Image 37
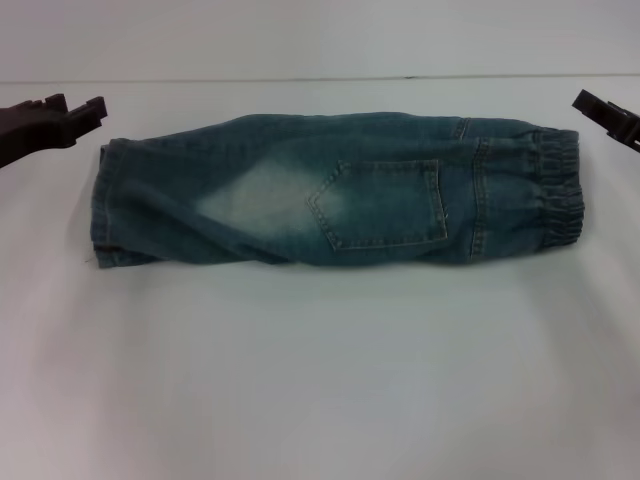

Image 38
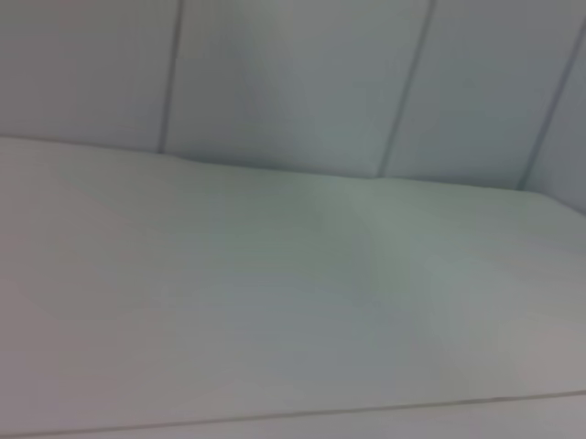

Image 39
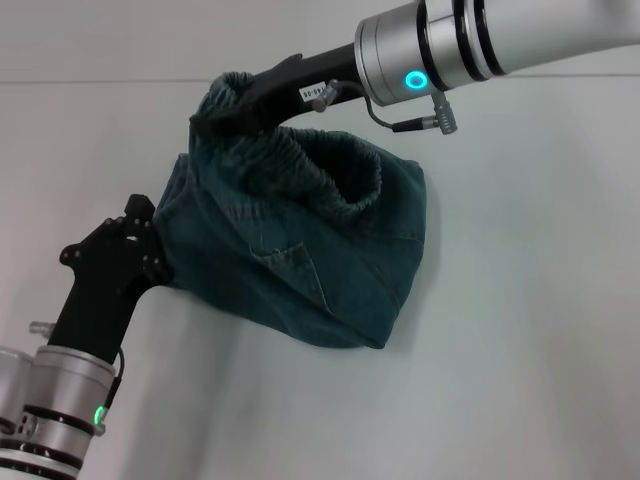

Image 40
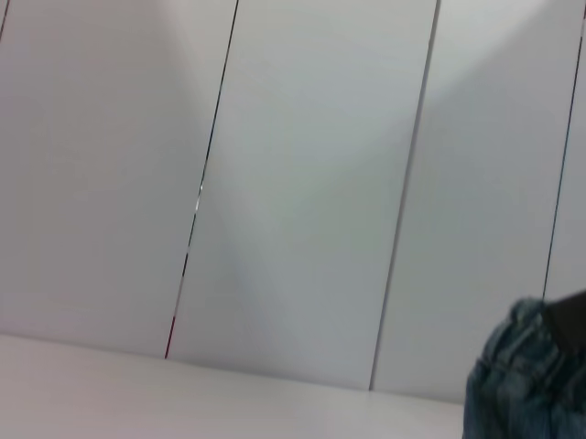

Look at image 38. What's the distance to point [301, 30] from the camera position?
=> 0.858 m
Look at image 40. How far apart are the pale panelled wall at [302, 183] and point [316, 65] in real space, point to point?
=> 0.231 m
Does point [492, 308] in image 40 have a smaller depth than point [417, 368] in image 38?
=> no
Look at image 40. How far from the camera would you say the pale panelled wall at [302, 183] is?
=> 1.066 m
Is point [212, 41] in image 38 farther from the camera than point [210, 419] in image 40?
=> yes
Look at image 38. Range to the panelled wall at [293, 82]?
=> 0.889 m
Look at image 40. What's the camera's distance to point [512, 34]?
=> 1.197 m
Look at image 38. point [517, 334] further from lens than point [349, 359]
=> yes
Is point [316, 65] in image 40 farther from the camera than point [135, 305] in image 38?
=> yes
